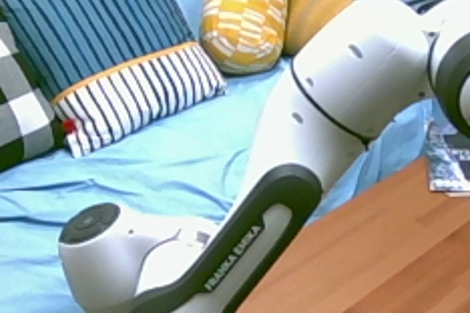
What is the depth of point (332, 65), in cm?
72.3
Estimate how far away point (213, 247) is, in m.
0.751
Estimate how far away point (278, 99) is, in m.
0.758
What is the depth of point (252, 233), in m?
0.744
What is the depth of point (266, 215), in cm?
74.0
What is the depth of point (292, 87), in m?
0.748
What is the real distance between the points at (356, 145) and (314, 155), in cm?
4.7
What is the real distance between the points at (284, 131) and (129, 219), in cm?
21.2
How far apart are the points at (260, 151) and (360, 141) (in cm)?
9.7
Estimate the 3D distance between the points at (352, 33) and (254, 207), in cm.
18.3
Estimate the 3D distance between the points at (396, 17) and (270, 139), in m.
0.163
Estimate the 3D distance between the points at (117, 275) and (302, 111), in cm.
27.3
